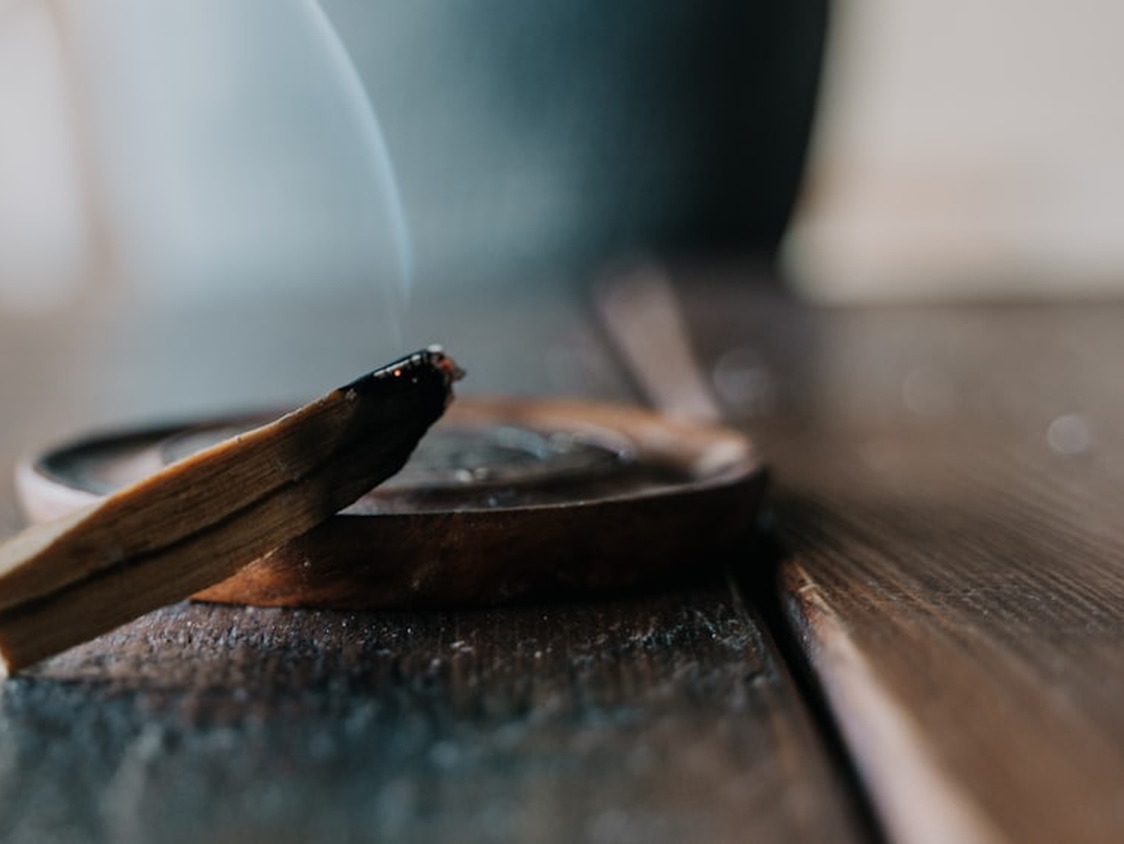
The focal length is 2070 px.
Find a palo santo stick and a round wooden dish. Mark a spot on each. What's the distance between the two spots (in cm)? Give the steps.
Palo santo stick: at (189, 517), depth ≈ 30.4 cm
Round wooden dish: at (472, 505), depth ≈ 33.7 cm
Difference in the image plane ≈ 4.3 cm
Depth difference = 33.7 - 30.4 = 3.3 cm
Total distance = sqrt(difference in the image plane^2 + depth difference^2) = sqrt(4.3^2 + 3.3^2) = 5.4 cm
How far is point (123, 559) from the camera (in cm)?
29.8
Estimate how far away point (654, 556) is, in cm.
33.7
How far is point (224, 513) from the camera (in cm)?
30.7
